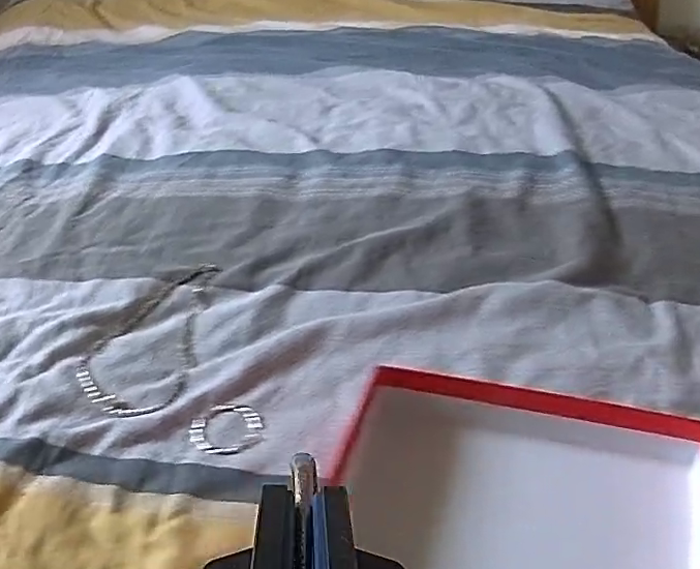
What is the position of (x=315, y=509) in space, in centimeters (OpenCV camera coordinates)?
(-0.6, 4.0, 10.9)

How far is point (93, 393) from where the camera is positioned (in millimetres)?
410

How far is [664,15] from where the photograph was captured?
5.576ft

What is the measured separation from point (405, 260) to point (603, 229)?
188 mm

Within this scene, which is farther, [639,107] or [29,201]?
[639,107]

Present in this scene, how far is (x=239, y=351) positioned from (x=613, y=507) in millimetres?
269

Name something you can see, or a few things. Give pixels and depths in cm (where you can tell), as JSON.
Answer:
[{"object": "silver bracelet", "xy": [225, 430]}, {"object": "red box", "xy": [536, 397], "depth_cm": 34.6}, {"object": "thin silver bangle", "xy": [304, 467]}, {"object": "chain necklace", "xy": [142, 358]}]

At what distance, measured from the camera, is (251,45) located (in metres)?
1.17

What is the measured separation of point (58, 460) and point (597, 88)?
2.941 ft

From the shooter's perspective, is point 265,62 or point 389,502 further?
point 265,62

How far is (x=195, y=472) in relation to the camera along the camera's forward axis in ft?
1.17

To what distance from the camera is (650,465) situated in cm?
33.9

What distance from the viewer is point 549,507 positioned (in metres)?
0.33

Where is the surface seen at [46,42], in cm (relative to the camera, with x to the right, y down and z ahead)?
(-70.8, -59.2, 132.1)

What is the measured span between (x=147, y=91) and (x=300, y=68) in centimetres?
25.2

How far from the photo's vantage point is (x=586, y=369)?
0.40m

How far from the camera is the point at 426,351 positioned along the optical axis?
431 millimetres
